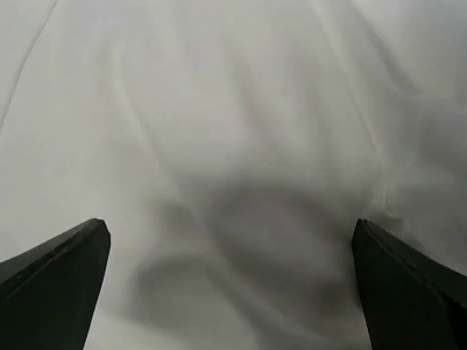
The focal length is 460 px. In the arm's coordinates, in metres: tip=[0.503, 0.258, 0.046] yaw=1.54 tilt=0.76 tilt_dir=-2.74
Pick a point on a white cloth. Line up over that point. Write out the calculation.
White cloth: at (230, 76)
Spot straight below the gripper: (250, 215)
Gap right in the picture: about -0.008 m
Gap up in the picture: about 0.050 m
Picture right, in the arm's axes = (cos(yaw), sin(yaw)) = (cos(1.54), sin(1.54)) = (0.031, 1.000)
Picture up, in the arm's axes = (-sin(yaw), cos(yaw)) = (-1.000, 0.031)
Move = gap right * picture right + gap up * picture up = -0.008 * (0.031, 1.000) + 0.050 * (-1.000, 0.031) = (-0.050, -0.006) m
Target = tip + move = (0.503, 0.258) + (-0.050, -0.006) = (0.453, 0.252) m
Distance to move = sqrt((-0.050)^2 + (-0.006)^2) = 0.050 m
Lined up to begin with (within 0.02 m)? 0.050 >= 0.02, so no
